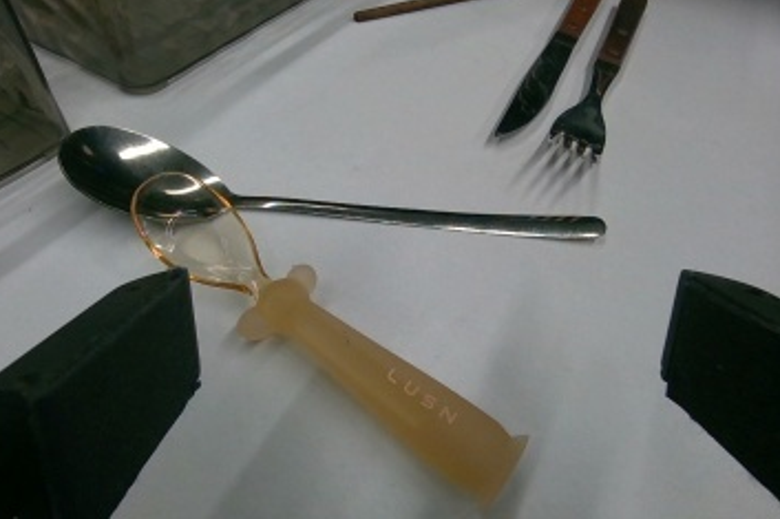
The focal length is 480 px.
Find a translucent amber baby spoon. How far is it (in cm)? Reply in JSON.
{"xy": [199, 237], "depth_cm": 15.4}
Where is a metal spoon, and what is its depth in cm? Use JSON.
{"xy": [111, 157], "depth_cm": 14.7}
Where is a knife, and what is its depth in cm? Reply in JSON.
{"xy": [533, 91], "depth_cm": 23.0}
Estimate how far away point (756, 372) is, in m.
0.067
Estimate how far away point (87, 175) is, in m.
0.143
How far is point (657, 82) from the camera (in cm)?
25.7
